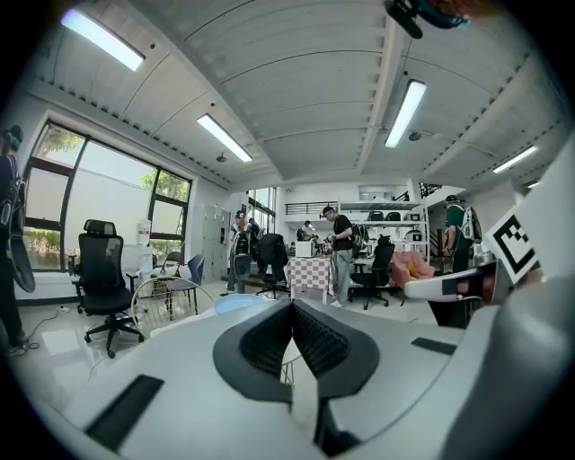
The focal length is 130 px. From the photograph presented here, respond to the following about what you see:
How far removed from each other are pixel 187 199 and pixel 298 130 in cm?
314.3

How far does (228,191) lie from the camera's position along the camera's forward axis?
4172 millimetres

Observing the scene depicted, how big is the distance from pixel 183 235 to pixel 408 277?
15.593 feet

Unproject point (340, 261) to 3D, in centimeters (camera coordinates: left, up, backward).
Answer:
(-75.2, -42.8, -196.2)

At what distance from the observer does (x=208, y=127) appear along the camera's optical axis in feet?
4.53

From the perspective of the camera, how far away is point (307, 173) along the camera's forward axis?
3.38 meters

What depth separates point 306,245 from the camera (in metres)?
2.15

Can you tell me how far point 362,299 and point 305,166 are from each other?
316.0 cm

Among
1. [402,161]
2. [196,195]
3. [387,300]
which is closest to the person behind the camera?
[387,300]

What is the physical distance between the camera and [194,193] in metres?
2.96

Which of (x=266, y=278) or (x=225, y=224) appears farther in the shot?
(x=225, y=224)

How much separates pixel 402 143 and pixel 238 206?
16.404 feet

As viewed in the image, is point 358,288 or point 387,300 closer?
point 387,300

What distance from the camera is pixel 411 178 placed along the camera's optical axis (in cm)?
264.2

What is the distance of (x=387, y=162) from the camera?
2.60 meters

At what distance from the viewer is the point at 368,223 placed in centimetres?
240.9

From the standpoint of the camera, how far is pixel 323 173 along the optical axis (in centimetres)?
325.7

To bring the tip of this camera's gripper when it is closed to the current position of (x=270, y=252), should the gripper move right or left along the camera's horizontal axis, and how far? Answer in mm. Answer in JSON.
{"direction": "left", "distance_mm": 327}

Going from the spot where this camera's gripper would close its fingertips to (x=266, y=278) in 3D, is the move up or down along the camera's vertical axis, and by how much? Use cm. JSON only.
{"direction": "down", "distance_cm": 69.6}

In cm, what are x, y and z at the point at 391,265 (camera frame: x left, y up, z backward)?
(-179.8, -57.3, -208.9)

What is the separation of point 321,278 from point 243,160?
2433mm

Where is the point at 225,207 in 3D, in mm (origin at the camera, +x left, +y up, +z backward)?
(2095, 845, -4026)

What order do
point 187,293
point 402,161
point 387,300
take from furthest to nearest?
point 402,161
point 187,293
point 387,300

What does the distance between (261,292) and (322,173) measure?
307.2cm

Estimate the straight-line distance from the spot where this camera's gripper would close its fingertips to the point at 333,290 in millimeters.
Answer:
1934

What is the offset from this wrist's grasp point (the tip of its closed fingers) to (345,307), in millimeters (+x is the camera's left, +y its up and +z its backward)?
(-819, -1077, -1732)

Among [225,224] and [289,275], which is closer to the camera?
[289,275]
